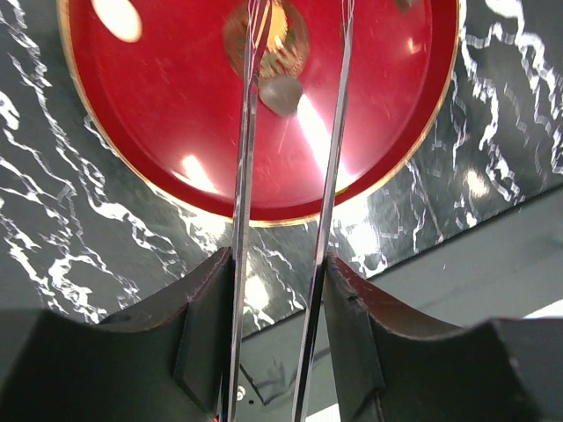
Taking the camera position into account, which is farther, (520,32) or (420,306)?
(420,306)

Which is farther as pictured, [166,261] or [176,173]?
[166,261]

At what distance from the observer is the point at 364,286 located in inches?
4.01

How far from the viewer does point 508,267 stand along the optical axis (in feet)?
1.16

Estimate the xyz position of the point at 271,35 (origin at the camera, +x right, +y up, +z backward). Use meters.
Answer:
(-0.009, 0.138, -0.263)

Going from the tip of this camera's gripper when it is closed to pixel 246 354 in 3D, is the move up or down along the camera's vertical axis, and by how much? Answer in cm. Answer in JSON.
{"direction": "down", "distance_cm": 12.9}

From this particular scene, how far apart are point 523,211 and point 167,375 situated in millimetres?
379

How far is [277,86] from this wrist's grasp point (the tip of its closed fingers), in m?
0.17

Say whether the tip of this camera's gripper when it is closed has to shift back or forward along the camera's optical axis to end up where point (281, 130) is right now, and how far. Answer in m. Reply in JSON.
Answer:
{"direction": "forward", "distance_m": 0.153}

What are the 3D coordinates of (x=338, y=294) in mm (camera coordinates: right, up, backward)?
(17, -25, -108)

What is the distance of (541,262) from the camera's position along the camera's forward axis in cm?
35.3

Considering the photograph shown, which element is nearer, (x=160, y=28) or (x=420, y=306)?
(x=160, y=28)

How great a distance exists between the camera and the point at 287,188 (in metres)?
0.32

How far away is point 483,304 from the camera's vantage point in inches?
14.24

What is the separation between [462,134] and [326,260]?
0.25m

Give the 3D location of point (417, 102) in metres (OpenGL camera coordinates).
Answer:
(0.118, 0.098, -0.300)

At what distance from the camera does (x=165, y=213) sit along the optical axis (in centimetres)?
31.8

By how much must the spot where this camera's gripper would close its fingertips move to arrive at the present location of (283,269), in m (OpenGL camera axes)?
(0.003, -0.035, -0.191)

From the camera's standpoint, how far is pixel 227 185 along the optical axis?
1.021 feet

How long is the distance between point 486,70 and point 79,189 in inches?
14.97

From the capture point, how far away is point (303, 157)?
1.013 ft

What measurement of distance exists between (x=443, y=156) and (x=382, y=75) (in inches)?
3.79

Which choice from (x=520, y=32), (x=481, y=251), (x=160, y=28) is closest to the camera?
(x=160, y=28)

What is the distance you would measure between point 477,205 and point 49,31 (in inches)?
16.11

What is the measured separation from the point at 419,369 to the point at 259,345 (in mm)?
333

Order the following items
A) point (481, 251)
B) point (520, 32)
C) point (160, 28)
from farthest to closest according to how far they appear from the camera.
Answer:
point (481, 251) > point (520, 32) > point (160, 28)

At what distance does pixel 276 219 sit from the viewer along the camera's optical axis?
301 mm
